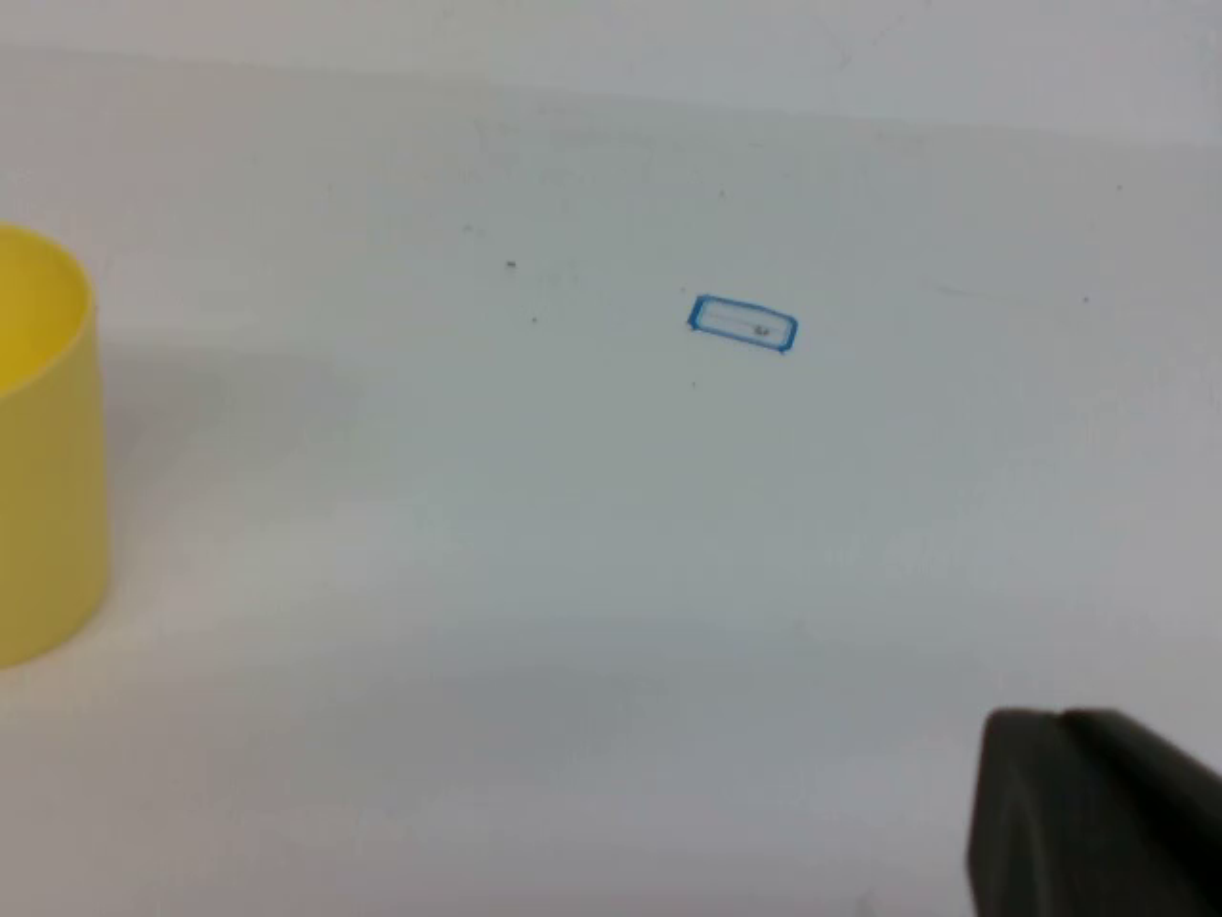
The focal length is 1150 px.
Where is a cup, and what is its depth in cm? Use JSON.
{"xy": [41, 449], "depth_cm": 24.4}
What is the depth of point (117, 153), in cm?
45.7
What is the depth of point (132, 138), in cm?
46.6
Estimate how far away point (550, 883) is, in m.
0.258
